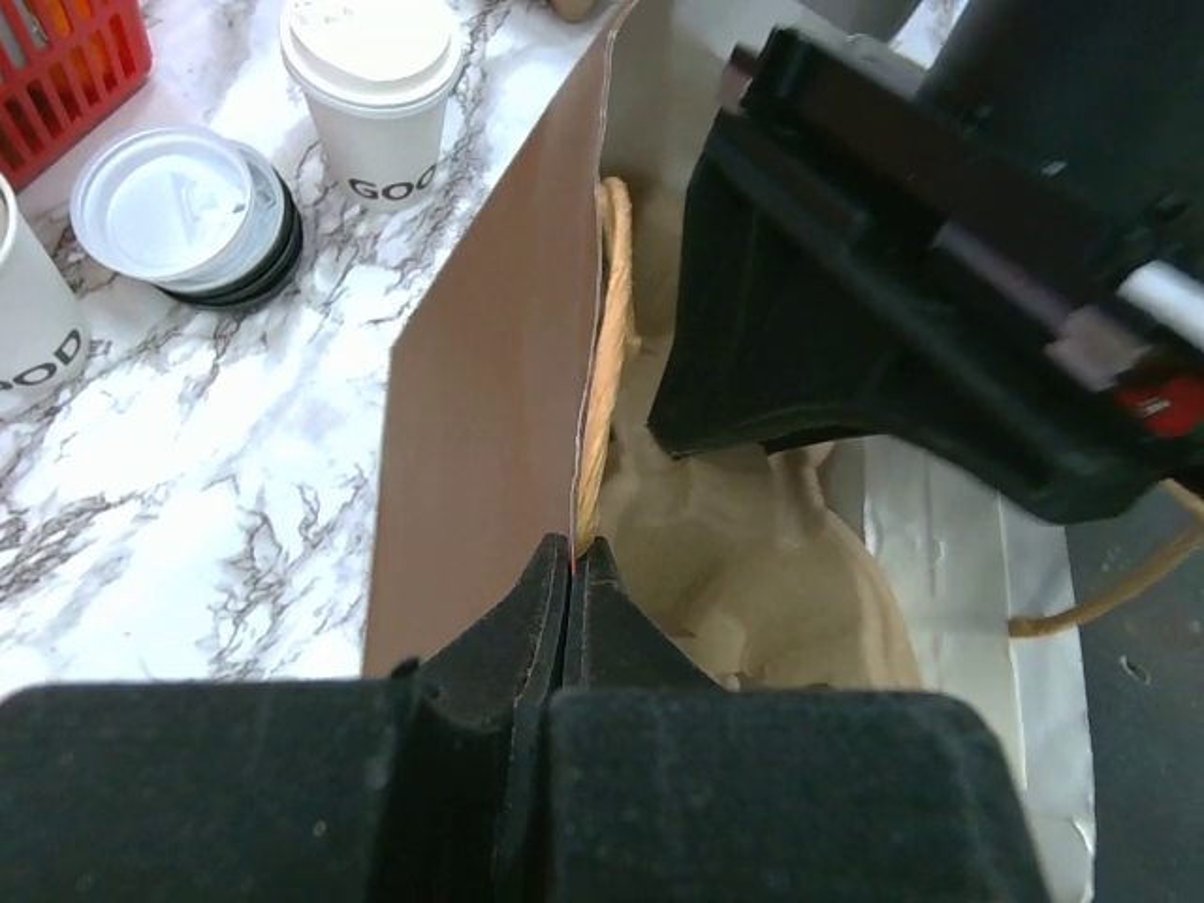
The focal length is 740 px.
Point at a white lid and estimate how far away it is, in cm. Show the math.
Location: (373, 57)
Edge pixels: (285, 58), (461, 58)
Size in the image = 461 - 285 = 176 px
Physical size ≈ 8.6 cm
Distance = focal length · physical size / size in the image = 740 · 8.6 / 176 = 36.2 cm
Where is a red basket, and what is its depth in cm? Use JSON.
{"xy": [72, 55], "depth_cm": 39.1}
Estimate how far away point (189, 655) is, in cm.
37.0
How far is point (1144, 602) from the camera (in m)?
0.504
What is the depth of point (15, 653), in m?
0.353
